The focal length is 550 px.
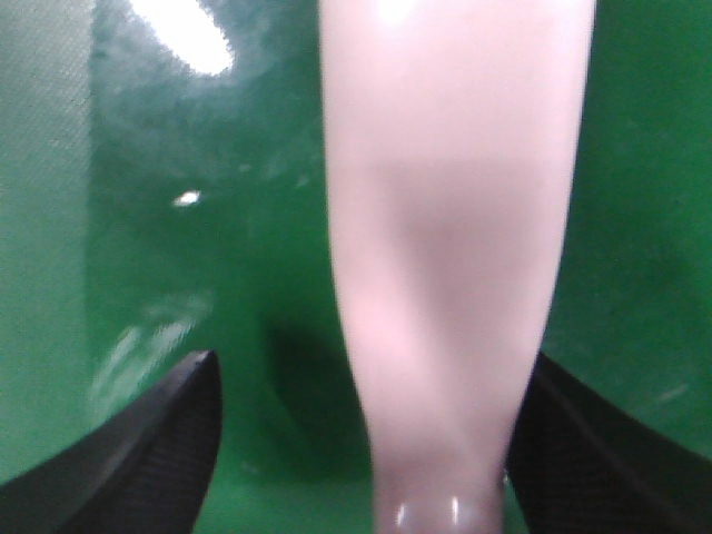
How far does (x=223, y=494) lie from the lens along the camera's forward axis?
5.96 inches

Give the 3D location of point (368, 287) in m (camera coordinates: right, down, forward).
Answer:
(0.002, 0.007, 0.103)

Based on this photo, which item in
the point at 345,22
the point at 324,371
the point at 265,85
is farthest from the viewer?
the point at 324,371

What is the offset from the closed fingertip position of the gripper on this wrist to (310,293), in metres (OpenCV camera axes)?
(-0.014, -0.017, 0.041)

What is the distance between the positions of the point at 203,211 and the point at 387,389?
79 millimetres

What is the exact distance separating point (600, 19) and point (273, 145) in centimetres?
8.8

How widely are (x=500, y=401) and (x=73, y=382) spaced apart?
0.131m

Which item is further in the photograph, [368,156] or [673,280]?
[673,280]

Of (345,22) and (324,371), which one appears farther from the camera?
(324,371)

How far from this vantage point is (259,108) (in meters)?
0.145

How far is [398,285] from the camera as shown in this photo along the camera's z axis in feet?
0.326

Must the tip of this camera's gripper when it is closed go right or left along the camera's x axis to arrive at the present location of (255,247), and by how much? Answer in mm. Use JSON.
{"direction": "left", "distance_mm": 29}

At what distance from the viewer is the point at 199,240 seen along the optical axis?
156 millimetres

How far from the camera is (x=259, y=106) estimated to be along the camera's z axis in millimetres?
145

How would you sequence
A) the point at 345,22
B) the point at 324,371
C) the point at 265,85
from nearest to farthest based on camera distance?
the point at 345,22
the point at 265,85
the point at 324,371

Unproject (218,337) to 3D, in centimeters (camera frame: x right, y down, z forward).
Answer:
(-4.2, 2.7, 16.6)

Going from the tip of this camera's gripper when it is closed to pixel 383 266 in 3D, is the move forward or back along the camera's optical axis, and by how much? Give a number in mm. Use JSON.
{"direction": "back", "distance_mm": 21}

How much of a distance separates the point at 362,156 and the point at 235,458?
0.097m

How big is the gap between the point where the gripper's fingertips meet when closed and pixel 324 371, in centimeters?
5.0

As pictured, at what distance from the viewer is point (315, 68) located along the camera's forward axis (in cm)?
14.1

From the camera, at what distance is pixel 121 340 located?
16.6 cm

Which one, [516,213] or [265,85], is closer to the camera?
[516,213]

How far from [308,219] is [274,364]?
57 millimetres

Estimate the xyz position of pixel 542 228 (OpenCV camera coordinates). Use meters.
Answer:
(0.032, -0.004, 0.094)

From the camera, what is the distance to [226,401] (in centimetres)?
17.2

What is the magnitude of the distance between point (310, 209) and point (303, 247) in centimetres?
1.1

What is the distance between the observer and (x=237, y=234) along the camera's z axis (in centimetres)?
15.6
